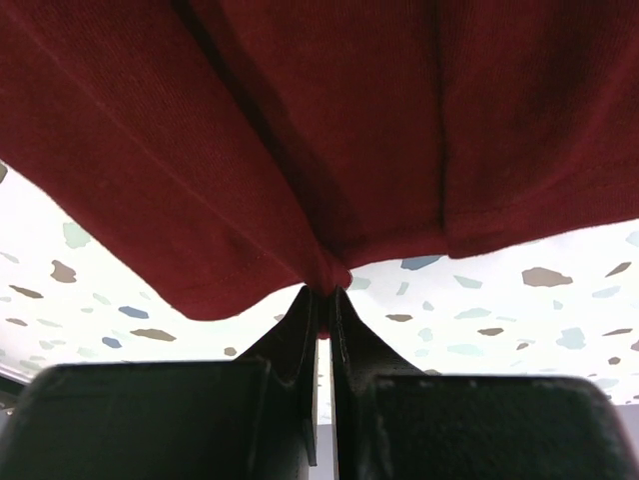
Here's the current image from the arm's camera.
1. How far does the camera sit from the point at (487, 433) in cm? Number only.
3.0
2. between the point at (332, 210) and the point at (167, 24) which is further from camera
point at (332, 210)
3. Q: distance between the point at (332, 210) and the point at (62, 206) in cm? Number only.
9.9
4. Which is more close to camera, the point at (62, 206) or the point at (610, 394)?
point at (62, 206)
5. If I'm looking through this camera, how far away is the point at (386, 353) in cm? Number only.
8.4
